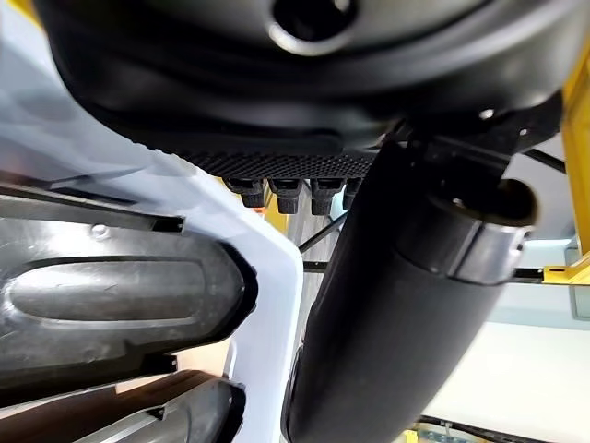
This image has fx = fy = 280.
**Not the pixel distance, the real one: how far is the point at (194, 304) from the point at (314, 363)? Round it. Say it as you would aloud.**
twenty-six centimetres

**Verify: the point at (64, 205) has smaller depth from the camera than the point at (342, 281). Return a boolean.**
false

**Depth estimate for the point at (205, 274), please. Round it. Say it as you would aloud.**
thirty-two centimetres

